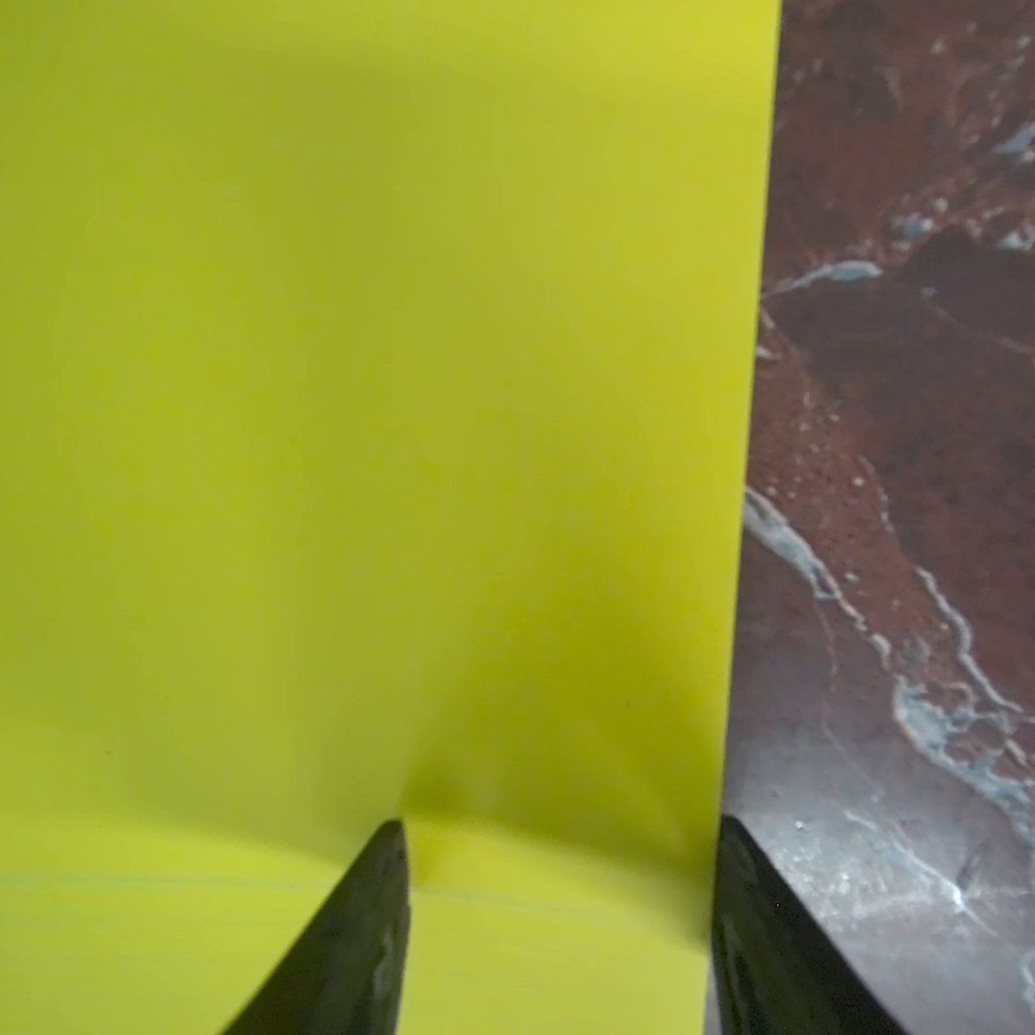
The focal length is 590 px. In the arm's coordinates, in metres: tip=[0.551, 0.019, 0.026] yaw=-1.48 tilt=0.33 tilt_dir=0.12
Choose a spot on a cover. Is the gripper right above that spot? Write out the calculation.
Cover: pixel (267, 398)
Where the gripper would land: (558, 841)
Error right in the picture ≈ -0.041 m
Error up in the picture ≈ 0.066 m
Picture right, in the arm's axes = (cos(yaw), sin(yaw)) = (cos(-1.48), sin(-1.48)) = (0.091, -0.996)
Picture up, in the arm's axes = (-sin(yaw), cos(yaw)) = (0.996, 0.091)
Move = error right · picture right + error up · picture up = -0.041 · (0.091, -0.996) + 0.066 · (0.996, 0.091) = (0.062, 0.047) m
Goal = tip + move = (0.551, 0.019) + (0.062, 0.047) = (0.613, 0.066) m
Distance to move = √(0.062² + 0.047²) = 0.078 m
Lined up (within 0.02 m)? 0.078 ≥ 0.02, so no
